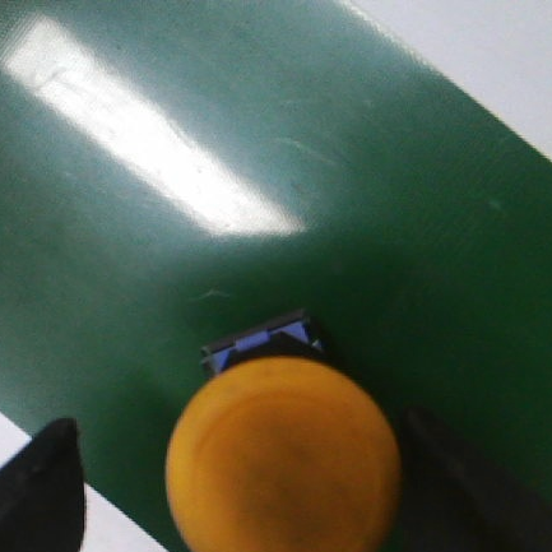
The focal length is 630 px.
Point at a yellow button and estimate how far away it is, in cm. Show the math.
Position in the image: (283, 464)
Opposite edges: (166, 477), (399, 477)
Size in the image = 399 - 166 = 233 px
True size ≈ 3.9 cm
Depth = focal length * true size / size in the image = 630 * 3.9 / 233 = 10.5 cm
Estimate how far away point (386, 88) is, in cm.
16.8
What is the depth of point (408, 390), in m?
0.17
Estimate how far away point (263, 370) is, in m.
0.11
